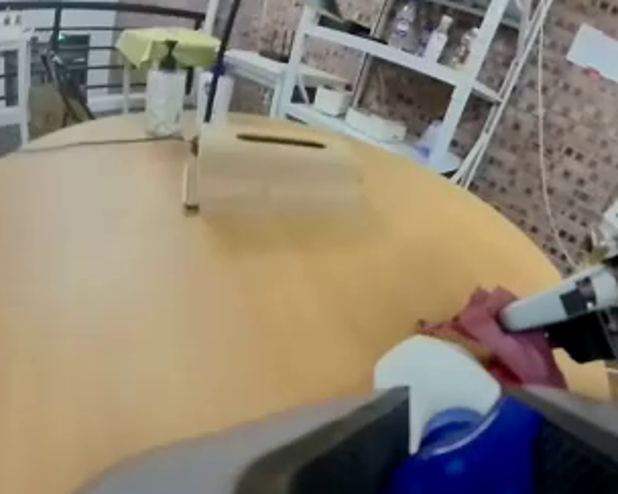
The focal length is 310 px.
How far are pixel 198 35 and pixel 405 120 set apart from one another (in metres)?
1.75

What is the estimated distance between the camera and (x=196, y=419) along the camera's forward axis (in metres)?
0.21

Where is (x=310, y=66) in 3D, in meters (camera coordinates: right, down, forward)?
(-0.073, -1.333, 2.170)

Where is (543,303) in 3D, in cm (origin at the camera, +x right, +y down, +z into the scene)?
(18.0, 4.9, 19.0)

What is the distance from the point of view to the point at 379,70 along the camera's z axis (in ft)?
5.77

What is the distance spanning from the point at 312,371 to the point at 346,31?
1494 mm

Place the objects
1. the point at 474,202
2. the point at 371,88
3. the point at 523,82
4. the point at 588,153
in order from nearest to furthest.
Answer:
the point at 474,202 < the point at 588,153 < the point at 523,82 < the point at 371,88

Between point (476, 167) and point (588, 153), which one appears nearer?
point (588, 153)

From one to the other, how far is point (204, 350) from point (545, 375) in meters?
0.29

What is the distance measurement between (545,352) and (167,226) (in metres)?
0.42

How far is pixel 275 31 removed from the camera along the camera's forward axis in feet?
7.64

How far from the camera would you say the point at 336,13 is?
16.61 inches

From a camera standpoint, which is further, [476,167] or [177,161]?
[476,167]

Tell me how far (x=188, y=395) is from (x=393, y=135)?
4.538 feet

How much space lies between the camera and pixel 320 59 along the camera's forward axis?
6.882 feet

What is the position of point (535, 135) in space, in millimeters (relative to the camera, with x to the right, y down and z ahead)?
(1094, -590, 1189)

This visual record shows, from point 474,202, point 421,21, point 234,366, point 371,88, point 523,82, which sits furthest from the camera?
point 371,88

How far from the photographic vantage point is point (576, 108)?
99.8 centimetres

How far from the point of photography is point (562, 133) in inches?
42.72

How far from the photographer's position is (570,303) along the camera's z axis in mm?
174

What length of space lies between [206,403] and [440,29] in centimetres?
135.5

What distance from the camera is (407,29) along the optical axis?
108.9 cm

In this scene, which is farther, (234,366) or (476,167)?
(476,167)
